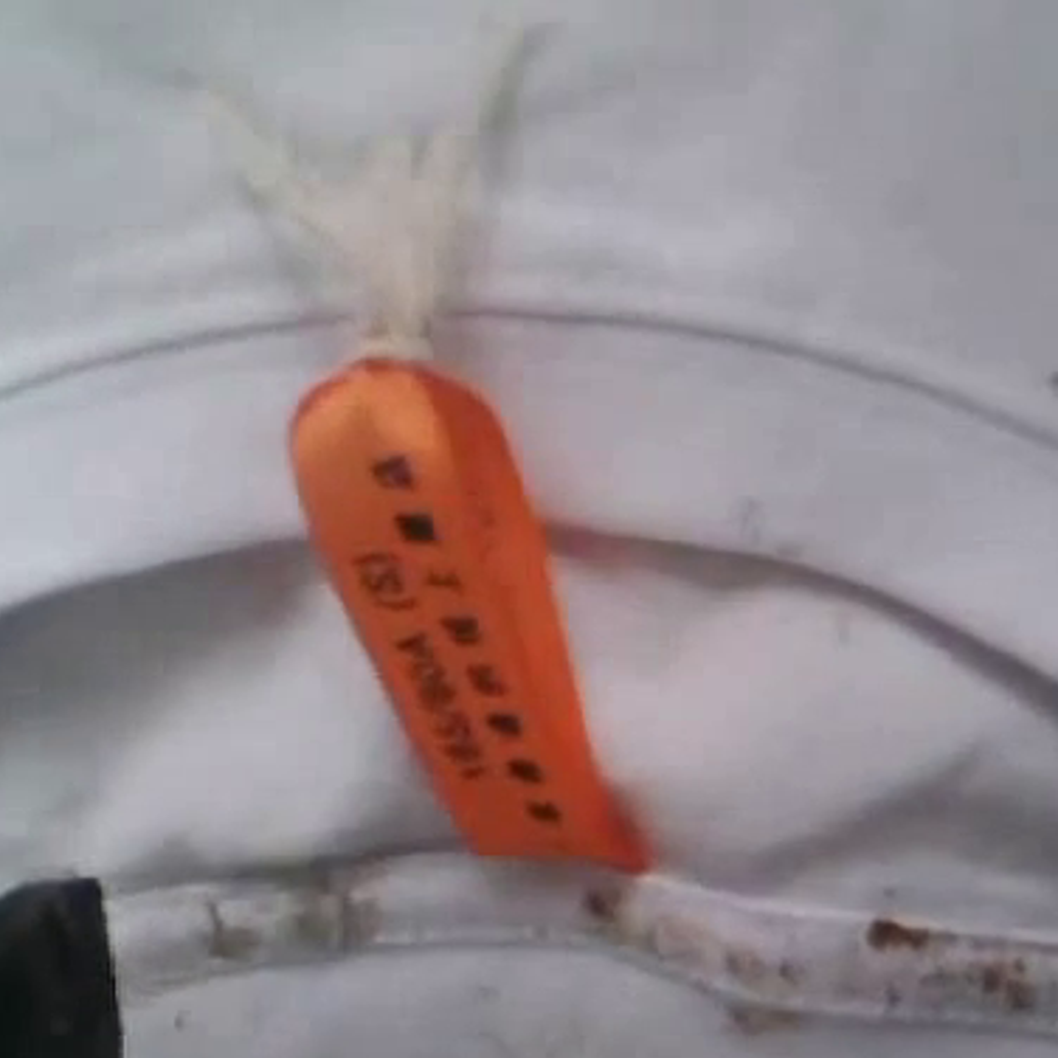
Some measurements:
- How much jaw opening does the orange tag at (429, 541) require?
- 1.6cm
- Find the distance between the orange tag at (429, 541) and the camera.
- 11.2cm
